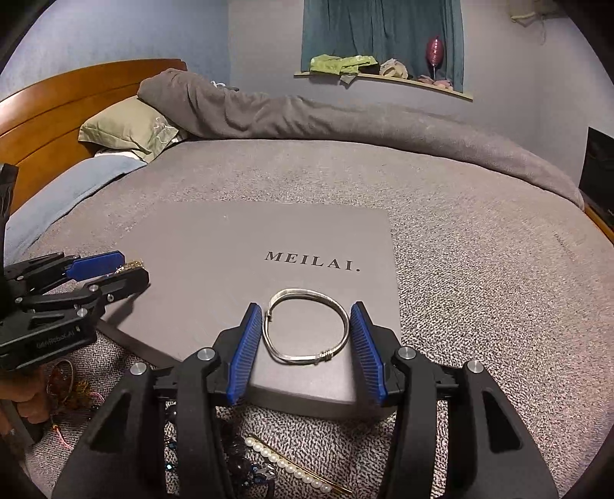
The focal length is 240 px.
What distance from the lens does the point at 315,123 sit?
2.103ft

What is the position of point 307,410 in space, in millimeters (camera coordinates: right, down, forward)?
(2, 84, 106)

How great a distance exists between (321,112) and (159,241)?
2.163 ft

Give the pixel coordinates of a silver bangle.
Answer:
(307, 326)

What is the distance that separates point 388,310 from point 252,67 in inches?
93.15

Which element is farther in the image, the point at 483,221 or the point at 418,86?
the point at 418,86

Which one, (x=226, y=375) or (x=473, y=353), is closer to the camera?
(x=226, y=375)

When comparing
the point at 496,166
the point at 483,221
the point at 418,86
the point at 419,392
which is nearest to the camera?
the point at 419,392

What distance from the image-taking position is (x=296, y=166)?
46.9 cm

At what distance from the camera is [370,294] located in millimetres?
140

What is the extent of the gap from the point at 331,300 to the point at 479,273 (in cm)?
17.1

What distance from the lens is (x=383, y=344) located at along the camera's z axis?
85 mm

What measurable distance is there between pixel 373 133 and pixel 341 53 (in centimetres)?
211.7

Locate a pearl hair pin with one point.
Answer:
(292,466)

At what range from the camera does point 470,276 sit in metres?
0.188

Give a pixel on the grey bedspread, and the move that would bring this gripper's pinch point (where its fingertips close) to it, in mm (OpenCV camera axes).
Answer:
[479, 288], offset (161, -3, 45)

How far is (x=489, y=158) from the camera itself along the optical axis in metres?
0.500

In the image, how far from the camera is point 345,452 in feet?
0.307

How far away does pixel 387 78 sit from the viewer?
152.5 cm

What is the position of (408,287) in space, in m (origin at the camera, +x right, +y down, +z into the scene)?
(0.090, 0.030, 0.190)
